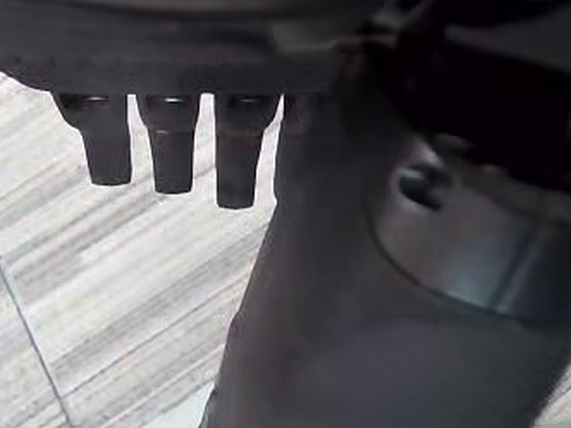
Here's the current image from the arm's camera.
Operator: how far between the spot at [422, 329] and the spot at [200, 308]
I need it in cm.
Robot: 52.1 cm.
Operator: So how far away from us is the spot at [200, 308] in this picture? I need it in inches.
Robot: 22.7 in.
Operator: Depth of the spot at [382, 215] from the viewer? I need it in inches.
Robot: 2.9 in.
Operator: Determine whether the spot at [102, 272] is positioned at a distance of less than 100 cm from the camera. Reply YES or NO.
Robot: YES.
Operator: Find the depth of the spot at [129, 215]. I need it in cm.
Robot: 62.9 cm.
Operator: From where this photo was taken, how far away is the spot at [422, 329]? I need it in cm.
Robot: 7.6 cm.
